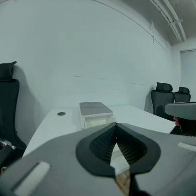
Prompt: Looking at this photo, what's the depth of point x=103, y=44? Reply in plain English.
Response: Roughly 62.5 cm.

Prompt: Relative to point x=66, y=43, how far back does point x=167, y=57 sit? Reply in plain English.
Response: That's about 50.7 cm.

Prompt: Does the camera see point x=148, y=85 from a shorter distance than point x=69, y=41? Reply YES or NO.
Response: NO

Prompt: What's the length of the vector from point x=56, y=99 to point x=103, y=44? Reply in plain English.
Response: roughly 72.3 cm

